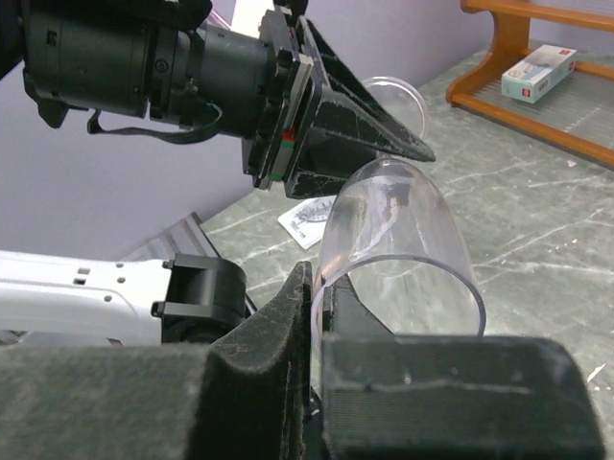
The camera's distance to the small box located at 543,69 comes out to 24.4 in.
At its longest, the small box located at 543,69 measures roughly 4.8 in.
